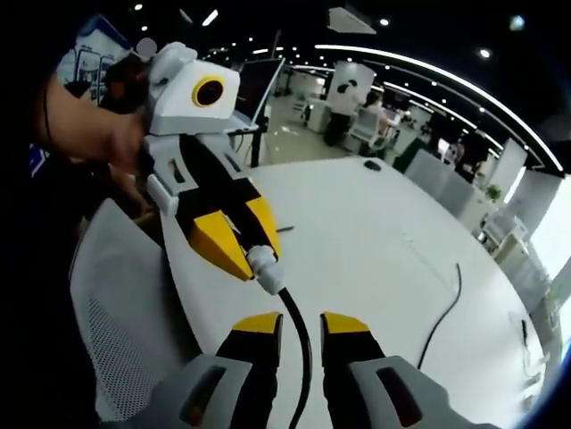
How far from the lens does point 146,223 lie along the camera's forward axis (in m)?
0.555

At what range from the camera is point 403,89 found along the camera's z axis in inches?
155.92

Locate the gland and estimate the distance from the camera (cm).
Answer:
(265, 264), 10.8 cm

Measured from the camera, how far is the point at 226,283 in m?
0.309

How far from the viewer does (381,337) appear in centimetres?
28.1

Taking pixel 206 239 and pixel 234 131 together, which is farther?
pixel 234 131

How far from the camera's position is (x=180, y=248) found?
33.6cm

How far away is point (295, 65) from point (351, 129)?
381.0cm

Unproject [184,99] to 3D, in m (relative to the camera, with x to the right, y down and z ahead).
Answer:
(-0.080, -0.089, 0.098)

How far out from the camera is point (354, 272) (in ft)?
1.277

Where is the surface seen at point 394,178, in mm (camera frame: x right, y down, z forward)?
(545, -240, 901)

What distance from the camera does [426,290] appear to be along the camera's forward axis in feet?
1.250

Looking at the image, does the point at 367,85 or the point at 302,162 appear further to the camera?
the point at 367,85

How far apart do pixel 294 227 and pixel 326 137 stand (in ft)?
11.119

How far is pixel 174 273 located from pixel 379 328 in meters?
0.401

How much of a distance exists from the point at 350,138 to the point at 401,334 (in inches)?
136.74

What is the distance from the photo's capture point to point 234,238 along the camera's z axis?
109 millimetres

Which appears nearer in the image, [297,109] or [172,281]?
[172,281]

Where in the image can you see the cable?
(303, 338)
